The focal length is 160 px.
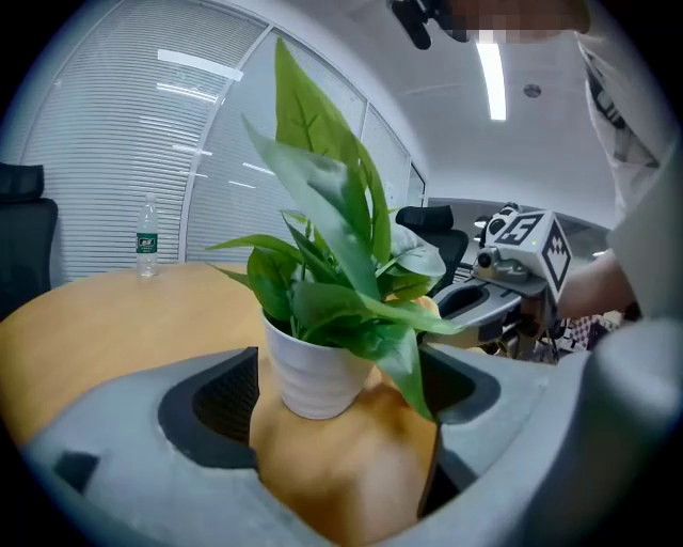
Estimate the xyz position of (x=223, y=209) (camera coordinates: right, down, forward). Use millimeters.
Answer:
(-602, -307, 672)

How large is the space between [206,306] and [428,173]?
12.088 feet

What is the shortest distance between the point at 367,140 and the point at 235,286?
169.3 centimetres

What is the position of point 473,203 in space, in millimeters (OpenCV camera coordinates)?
(2418, -1255, 2390)

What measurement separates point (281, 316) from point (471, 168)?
3.78 meters

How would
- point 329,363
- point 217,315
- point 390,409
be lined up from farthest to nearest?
1. point 217,315
2. point 390,409
3. point 329,363

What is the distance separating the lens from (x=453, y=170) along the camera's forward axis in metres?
2.48

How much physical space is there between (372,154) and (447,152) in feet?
8.01

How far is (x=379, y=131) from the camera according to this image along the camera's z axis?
1.42 meters

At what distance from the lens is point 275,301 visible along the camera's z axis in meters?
0.10

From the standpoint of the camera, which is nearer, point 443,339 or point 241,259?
point 443,339

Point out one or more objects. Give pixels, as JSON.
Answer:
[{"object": "bottle", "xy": [145, 249]}, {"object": "table", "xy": [108, 322]}]

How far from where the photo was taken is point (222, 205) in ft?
2.18

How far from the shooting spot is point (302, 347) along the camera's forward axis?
8.9cm

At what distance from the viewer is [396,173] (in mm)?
1813

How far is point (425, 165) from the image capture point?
248.1cm

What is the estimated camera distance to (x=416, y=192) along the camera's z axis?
2531mm

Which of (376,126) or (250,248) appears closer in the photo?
(250,248)
